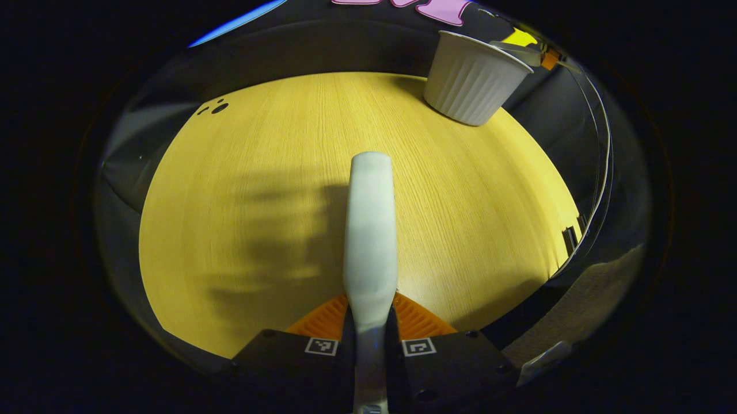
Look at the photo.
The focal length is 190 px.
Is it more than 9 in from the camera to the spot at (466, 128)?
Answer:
Yes
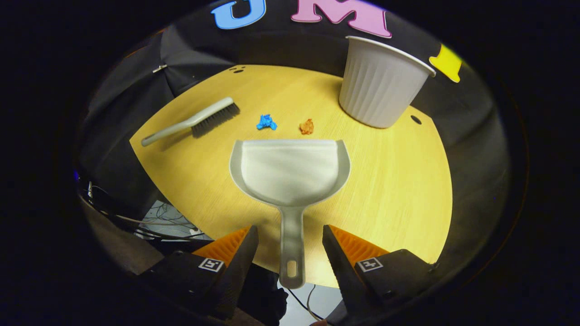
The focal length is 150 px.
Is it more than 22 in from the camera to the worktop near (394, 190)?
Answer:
No
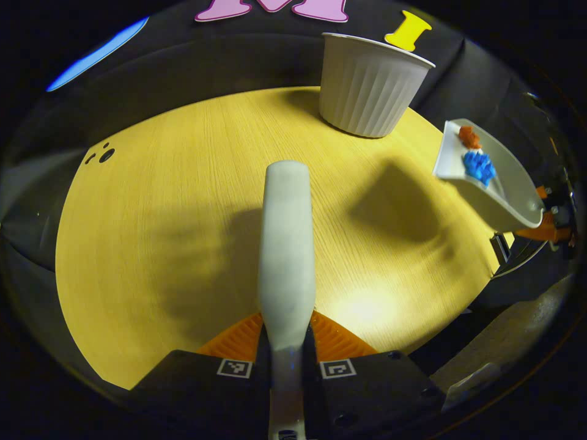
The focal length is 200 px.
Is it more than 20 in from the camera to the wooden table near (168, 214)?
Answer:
No
